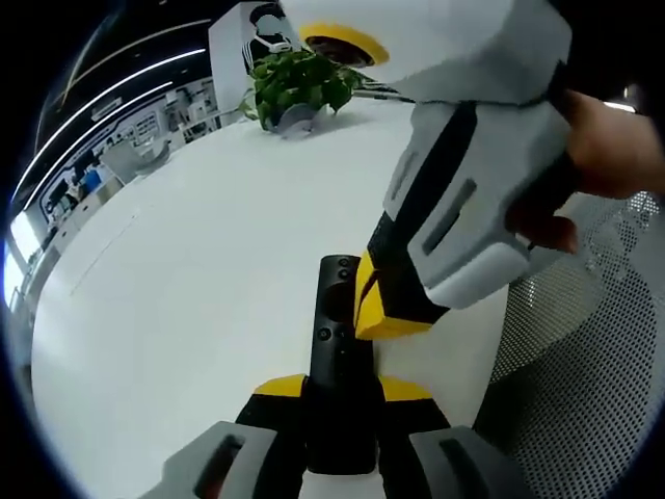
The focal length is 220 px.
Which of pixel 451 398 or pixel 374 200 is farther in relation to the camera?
pixel 374 200

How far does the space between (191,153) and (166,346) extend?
27.40 inches

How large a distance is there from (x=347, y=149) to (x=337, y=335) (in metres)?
0.370

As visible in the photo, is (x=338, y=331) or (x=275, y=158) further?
(x=275, y=158)

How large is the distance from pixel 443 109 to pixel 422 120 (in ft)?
0.055

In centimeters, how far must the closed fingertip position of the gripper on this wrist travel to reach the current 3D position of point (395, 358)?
3.8

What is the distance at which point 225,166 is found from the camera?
371 millimetres

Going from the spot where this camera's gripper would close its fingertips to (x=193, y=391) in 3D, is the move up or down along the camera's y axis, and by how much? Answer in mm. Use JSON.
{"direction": "down", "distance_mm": 40}

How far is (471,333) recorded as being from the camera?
139 mm

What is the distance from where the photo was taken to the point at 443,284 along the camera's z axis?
0.200 ft

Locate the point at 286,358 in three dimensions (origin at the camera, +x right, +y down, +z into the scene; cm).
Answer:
(-3.9, 6.1, 13.4)

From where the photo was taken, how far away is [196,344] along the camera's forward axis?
137 mm

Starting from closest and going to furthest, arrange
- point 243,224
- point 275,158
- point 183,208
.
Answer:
point 243,224, point 183,208, point 275,158

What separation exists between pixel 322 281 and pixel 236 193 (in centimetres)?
23.3

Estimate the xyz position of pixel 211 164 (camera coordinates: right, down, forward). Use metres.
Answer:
(-0.304, -0.234, 0.397)

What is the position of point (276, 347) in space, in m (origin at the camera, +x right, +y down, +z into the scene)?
(-0.046, 0.056, 0.139)

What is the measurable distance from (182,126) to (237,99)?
0.745 metres

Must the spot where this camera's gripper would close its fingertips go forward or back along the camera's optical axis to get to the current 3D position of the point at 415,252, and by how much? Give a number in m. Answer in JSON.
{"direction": "back", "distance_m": 0.049}

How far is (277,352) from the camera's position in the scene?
5.39 inches

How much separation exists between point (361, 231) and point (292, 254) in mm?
71

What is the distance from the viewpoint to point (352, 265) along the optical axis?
0.493 ft

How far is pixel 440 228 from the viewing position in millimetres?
66

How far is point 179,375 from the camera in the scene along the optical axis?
0.118m

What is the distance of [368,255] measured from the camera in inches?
4.73

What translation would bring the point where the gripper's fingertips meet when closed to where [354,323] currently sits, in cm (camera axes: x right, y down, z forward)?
(0.9, -1.8, -0.4)

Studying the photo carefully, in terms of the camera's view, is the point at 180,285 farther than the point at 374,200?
No

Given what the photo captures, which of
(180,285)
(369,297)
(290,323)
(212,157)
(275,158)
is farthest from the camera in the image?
(212,157)
